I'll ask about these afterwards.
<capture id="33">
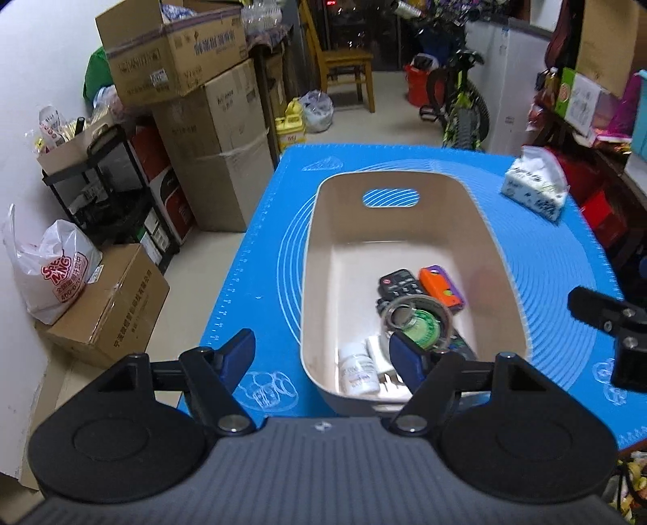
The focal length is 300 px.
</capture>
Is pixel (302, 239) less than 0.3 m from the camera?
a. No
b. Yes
a. No
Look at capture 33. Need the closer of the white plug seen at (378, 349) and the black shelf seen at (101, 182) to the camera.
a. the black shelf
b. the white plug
b. the white plug
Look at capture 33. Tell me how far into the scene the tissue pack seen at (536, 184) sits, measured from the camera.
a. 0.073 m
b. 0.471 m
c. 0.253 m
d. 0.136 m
b. 0.471 m
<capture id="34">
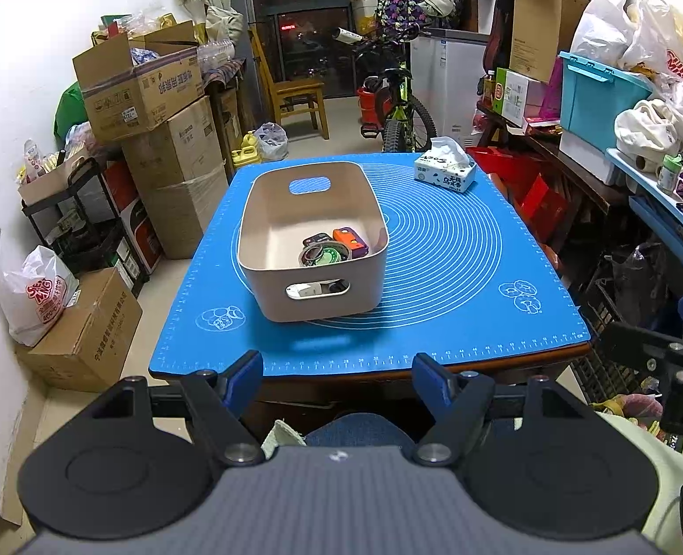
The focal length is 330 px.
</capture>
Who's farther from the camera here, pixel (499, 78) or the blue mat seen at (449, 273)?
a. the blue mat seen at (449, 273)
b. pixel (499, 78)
b. pixel (499, 78)
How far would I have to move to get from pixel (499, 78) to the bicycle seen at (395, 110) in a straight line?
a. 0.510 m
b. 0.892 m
a. 0.510 m
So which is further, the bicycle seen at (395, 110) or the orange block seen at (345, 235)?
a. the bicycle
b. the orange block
a. the bicycle
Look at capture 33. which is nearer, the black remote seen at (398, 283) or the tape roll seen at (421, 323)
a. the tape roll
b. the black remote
a. the tape roll
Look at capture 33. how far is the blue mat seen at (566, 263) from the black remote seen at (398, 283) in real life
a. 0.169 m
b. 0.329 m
b. 0.329 m
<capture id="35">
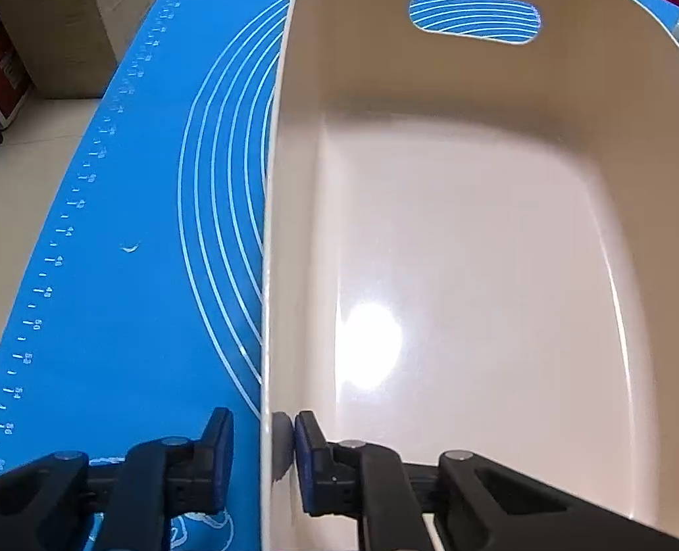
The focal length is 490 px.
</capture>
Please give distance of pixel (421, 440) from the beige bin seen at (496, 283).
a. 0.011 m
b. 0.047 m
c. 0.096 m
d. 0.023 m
c. 0.096 m
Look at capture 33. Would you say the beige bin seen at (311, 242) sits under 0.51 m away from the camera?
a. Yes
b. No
a. Yes
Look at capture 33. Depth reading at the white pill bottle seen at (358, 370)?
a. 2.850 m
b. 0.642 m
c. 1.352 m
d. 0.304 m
d. 0.304 m
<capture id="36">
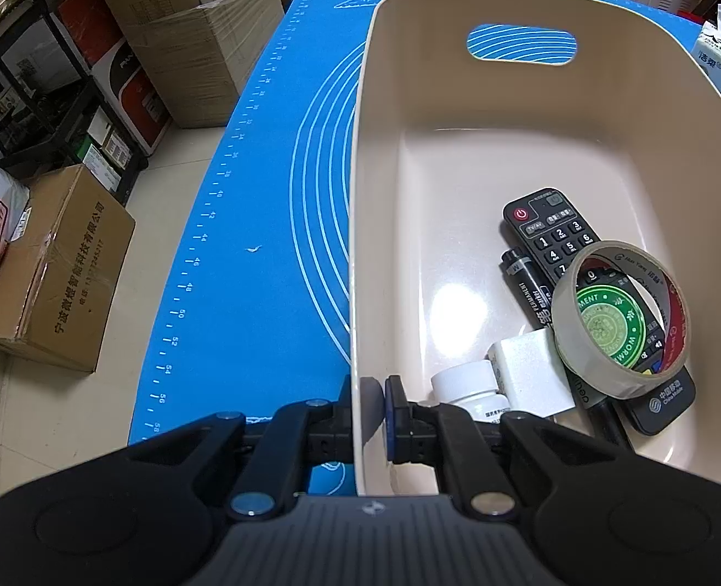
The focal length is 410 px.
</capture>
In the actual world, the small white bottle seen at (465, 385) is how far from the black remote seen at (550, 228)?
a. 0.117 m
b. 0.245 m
a. 0.117 m
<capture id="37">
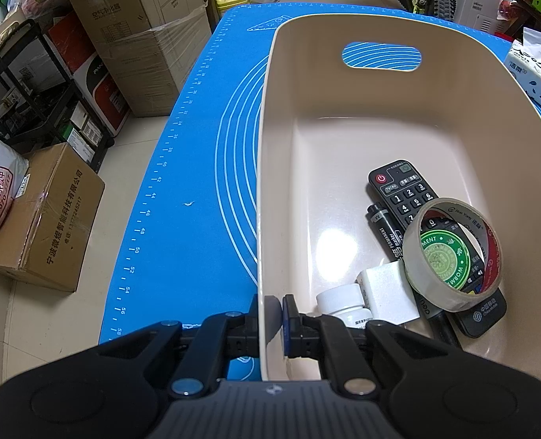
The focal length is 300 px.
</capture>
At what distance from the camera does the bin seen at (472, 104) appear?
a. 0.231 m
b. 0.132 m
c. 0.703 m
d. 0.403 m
a. 0.231 m
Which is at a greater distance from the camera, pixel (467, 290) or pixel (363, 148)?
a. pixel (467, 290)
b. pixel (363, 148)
b. pixel (363, 148)
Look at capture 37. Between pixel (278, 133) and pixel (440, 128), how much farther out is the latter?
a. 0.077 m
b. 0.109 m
a. 0.077 m
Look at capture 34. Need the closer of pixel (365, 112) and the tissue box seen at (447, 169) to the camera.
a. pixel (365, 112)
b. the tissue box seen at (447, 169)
b. the tissue box seen at (447, 169)
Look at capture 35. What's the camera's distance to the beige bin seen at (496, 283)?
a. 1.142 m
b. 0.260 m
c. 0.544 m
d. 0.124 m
b. 0.260 m
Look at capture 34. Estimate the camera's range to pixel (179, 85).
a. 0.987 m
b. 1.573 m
a. 0.987 m
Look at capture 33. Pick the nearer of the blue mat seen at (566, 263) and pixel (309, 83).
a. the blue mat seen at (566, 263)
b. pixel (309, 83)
a. the blue mat seen at (566, 263)
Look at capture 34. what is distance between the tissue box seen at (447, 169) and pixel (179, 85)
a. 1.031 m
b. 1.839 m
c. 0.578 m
a. 1.031 m
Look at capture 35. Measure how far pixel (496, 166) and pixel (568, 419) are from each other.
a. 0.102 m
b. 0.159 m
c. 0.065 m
b. 0.159 m
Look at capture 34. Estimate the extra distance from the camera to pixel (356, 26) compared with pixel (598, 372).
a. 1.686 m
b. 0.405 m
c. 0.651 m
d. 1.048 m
a. 1.686 m
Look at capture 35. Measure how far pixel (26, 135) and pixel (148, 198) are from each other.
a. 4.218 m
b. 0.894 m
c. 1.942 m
b. 0.894 m
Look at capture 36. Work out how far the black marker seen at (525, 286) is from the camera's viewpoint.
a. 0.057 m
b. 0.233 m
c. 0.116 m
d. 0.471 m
b. 0.233 m
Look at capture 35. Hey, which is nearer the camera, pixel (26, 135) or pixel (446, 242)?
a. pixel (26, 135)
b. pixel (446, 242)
b. pixel (446, 242)
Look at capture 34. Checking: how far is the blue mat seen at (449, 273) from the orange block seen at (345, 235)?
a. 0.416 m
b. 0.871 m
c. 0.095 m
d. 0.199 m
d. 0.199 m
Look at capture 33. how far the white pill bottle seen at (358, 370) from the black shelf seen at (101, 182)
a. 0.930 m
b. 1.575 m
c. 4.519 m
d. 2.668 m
a. 0.930 m
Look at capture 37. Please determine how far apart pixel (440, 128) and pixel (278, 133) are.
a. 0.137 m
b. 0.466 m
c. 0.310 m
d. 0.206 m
d. 0.206 m
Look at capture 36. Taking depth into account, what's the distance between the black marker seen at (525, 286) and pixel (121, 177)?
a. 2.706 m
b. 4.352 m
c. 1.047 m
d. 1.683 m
c. 1.047 m
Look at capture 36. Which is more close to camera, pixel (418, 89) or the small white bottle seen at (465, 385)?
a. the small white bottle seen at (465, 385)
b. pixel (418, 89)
a. the small white bottle seen at (465, 385)
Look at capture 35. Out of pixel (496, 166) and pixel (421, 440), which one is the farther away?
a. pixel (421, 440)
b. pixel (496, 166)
b. pixel (496, 166)
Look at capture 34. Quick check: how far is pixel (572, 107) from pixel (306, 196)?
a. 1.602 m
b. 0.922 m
b. 0.922 m
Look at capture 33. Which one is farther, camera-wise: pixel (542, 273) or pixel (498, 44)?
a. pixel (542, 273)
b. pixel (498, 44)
b. pixel (498, 44)
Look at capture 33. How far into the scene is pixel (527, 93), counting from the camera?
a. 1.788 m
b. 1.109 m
b. 1.109 m
